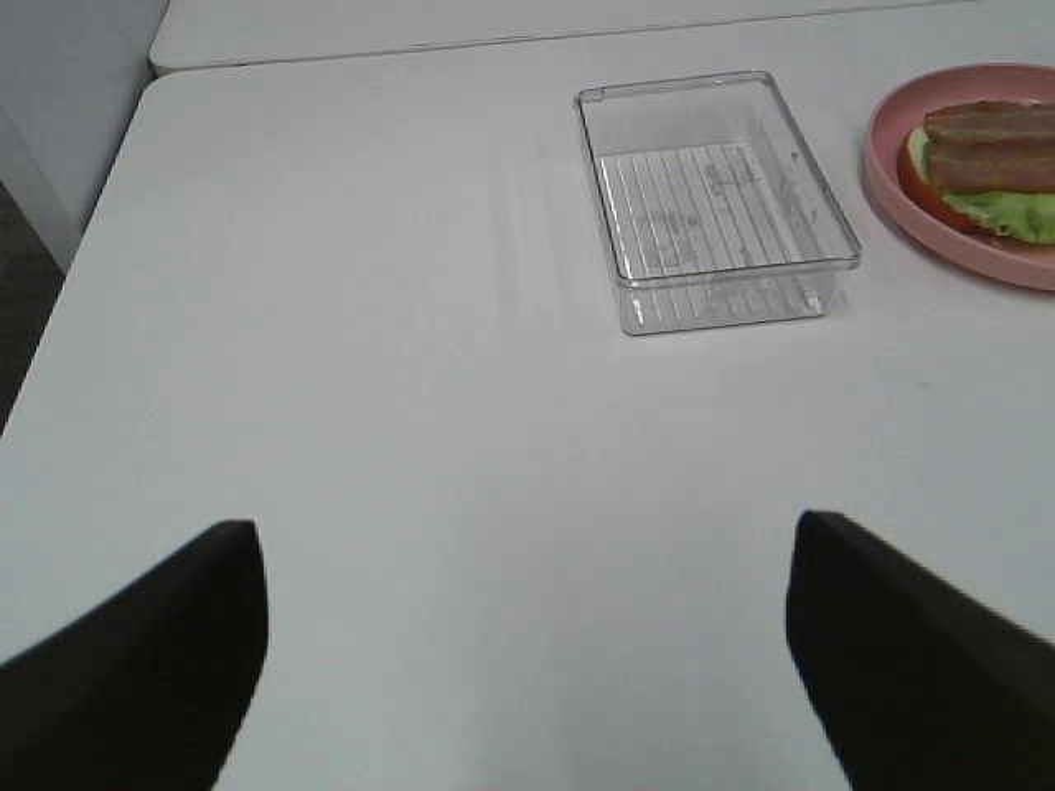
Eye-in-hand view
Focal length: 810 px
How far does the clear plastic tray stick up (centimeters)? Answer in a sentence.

In this pose, the height of the clear plastic tray is 4.4 centimeters.

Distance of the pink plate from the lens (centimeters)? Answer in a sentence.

In camera coordinates, the pink plate has a depth of 57.4 centimeters.

